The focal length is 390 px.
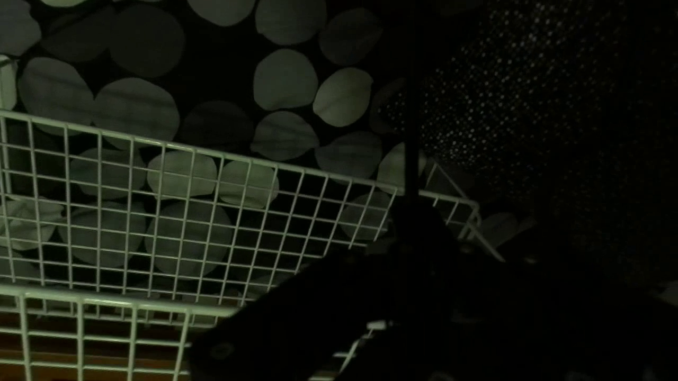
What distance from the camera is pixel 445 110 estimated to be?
498mm

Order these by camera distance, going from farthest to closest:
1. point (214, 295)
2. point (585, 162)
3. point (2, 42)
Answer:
point (214, 295) → point (585, 162) → point (2, 42)

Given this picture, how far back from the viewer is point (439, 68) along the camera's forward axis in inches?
18.86

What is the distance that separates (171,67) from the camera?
46.9 cm

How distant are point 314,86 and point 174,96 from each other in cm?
17.7

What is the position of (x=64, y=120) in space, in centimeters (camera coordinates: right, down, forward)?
(-34.5, -8.8, 48.4)

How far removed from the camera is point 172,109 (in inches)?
19.45

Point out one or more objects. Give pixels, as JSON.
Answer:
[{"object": "hanger", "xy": [412, 133]}]

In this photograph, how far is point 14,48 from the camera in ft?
1.426

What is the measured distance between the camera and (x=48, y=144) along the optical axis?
0.504 m

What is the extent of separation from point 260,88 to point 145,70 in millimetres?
135

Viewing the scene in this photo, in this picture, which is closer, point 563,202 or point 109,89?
point 109,89

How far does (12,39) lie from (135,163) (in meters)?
0.183

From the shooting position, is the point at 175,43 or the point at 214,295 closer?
the point at 175,43

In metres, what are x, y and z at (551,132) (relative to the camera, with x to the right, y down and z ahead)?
(0.261, -0.074, 0.484)

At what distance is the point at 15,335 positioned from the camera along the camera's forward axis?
55.8 cm

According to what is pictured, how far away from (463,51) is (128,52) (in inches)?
15.48

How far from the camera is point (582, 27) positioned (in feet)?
1.390
